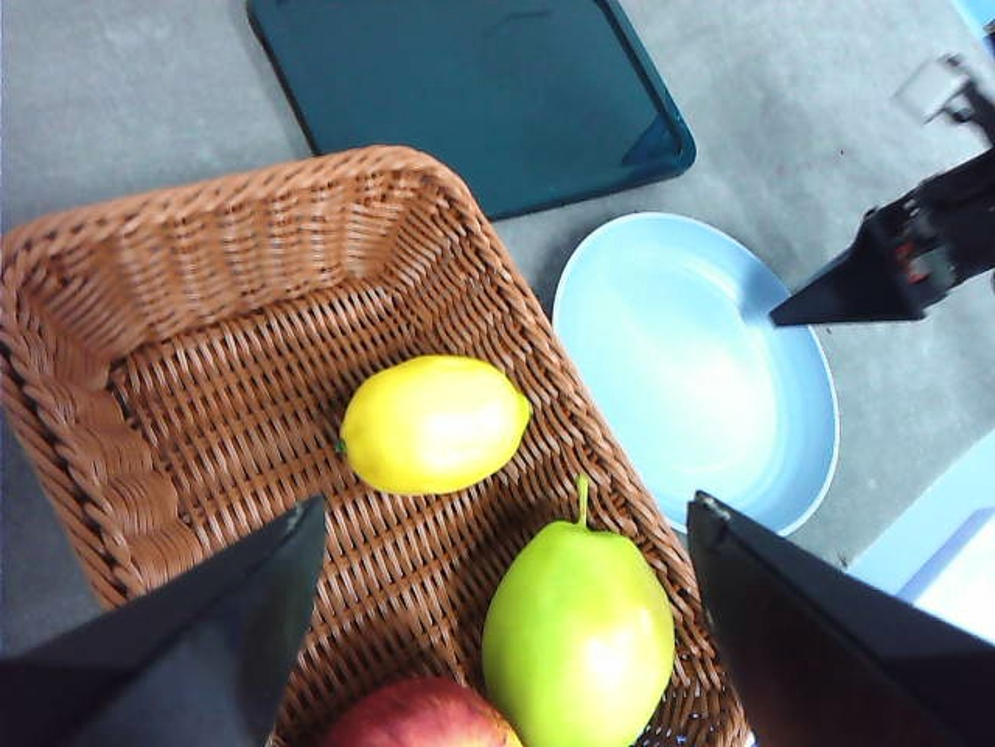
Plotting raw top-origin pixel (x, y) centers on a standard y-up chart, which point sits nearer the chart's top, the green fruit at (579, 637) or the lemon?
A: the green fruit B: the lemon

A

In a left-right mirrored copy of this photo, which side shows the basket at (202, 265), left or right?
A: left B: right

B

